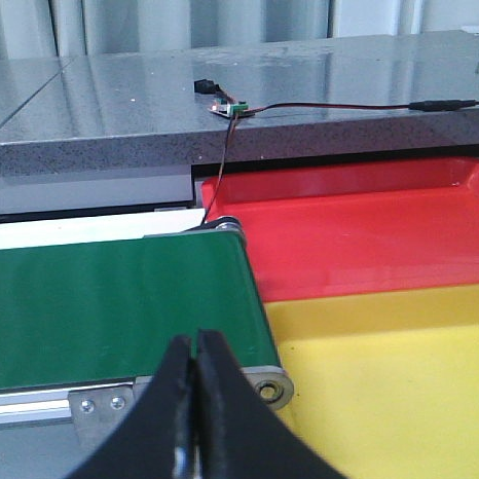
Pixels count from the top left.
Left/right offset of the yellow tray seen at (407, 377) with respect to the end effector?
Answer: Approximately 13.9cm right.
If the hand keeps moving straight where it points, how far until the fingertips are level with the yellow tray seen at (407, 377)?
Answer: 18.7cm or so.
